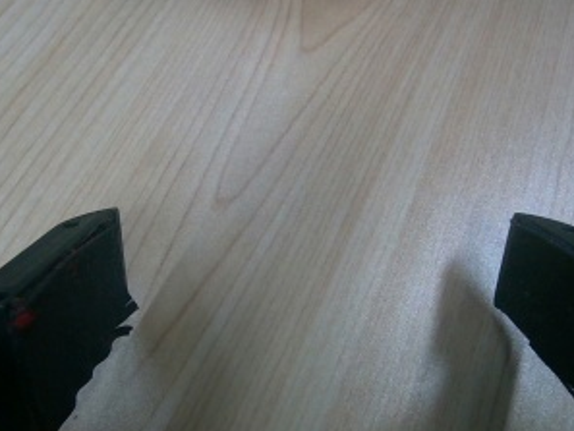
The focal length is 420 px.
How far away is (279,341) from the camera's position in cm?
10.0

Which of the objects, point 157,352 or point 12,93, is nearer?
point 157,352

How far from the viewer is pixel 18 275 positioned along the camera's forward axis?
63mm

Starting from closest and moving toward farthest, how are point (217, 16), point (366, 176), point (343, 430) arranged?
1. point (343, 430)
2. point (366, 176)
3. point (217, 16)

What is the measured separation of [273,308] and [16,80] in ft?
0.372

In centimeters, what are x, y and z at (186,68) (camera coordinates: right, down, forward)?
(-3.2, -4.7, 13.4)

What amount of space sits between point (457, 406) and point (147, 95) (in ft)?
0.393

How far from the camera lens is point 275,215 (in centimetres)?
11.3

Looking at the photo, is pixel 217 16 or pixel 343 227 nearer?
pixel 343 227

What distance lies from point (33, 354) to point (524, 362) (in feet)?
0.328

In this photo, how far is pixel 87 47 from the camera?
13.9 cm

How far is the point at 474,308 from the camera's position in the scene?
102mm

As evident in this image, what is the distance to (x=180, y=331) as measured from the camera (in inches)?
3.99

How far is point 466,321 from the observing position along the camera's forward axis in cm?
10.1

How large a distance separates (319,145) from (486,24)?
7.2 centimetres

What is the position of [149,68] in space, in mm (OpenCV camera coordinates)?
(-45, -48, 134)

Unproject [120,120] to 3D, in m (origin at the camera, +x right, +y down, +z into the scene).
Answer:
(-0.051, -0.029, 0.127)

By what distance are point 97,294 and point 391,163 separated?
82 mm

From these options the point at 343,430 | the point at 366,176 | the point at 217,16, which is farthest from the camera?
the point at 217,16

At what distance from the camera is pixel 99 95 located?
131 millimetres

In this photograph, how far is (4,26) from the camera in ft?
0.474

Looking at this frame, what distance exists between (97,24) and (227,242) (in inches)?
3.74
